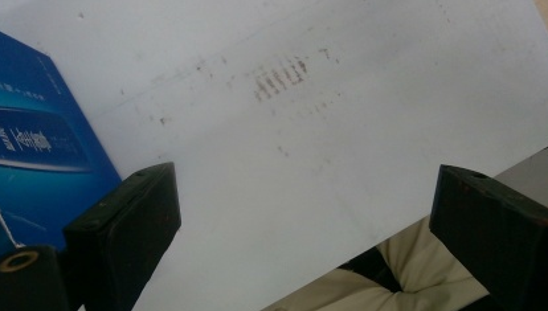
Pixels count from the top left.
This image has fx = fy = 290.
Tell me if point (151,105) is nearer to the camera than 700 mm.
yes

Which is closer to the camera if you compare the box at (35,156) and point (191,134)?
the box at (35,156)

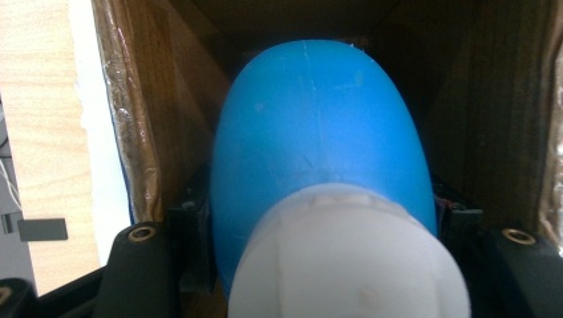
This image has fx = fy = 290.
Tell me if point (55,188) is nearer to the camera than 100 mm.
no

